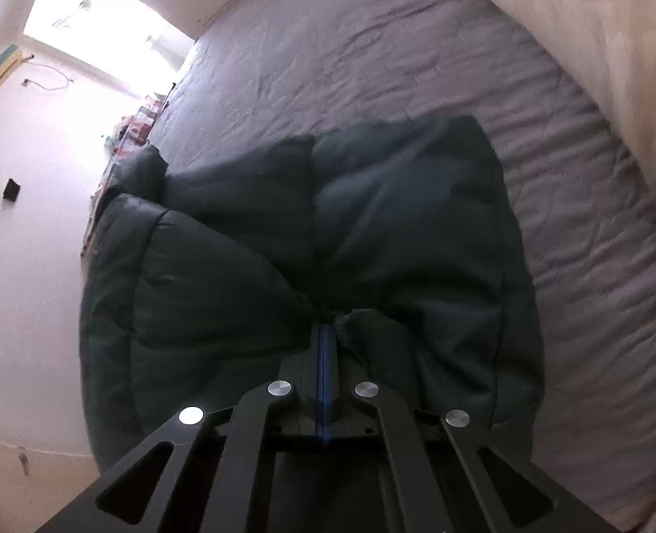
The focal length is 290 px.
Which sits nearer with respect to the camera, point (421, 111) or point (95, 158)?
point (421, 111)

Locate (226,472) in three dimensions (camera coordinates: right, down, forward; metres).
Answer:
(-0.021, 0.043, 0.046)

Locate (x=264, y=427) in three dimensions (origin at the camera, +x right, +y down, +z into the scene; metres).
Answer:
(-0.015, 0.039, 0.061)

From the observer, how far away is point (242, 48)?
1.617 ft

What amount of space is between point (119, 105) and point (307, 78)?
8.924 ft

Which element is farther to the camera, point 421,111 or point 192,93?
point 192,93

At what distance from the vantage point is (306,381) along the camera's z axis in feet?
0.264

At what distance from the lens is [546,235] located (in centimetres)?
12.1

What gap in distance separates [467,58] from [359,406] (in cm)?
25.1

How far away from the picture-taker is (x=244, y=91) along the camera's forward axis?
1.261ft

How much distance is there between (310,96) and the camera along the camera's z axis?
0.272m

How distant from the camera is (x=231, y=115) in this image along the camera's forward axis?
1.254 ft

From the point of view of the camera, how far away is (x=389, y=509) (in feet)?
0.141

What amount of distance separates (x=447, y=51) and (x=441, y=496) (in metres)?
0.282

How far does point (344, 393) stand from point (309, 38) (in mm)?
443

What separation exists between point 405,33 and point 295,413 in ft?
1.061

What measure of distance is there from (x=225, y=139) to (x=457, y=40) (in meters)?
0.323

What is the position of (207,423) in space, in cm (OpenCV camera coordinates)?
(-3.2, 4.2, 6.4)

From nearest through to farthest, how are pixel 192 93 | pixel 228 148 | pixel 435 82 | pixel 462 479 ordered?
pixel 462 479, pixel 435 82, pixel 228 148, pixel 192 93

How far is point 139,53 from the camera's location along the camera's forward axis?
78.44 inches

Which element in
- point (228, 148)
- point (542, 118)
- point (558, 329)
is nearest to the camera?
point (558, 329)

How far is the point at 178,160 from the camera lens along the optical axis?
1.565 feet

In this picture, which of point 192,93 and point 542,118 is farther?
point 192,93
